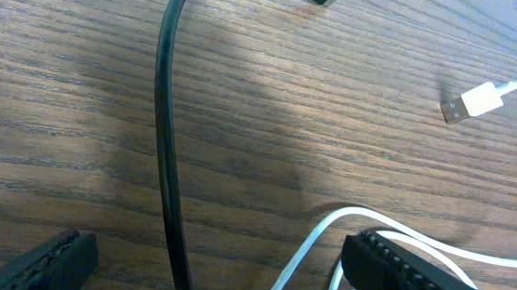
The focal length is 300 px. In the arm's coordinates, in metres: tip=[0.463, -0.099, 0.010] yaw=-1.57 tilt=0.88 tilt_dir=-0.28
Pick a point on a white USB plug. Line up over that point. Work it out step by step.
White USB plug: pixel (478, 100)
Where the gripper would land: (200, 250)
Error right in the image ≈ 0.154 m
Error up in the image ≈ 0.082 m
Image right, in the arm's axes = (cos(yaw), sin(yaw)) = (cos(-1.57), sin(-1.57)) = (0.001, -1.000)
Image up, in the arm's axes = (-sin(yaw), cos(yaw)) = (1.000, 0.001)
Move = error right * image right + error up * image up = 0.154 * (0.001, -1.000) + 0.082 * (1.000, 0.001) = (0.082, -0.154) m
Target = tip + move = (0.463, -0.099) + (0.082, -0.154) = (0.545, -0.253) m
Length of the move = sqrt(0.082^2 + (-0.154)^2) = 0.174 m
Lined up before moving (within 0.02 m)? 0.174 >= 0.02, so no
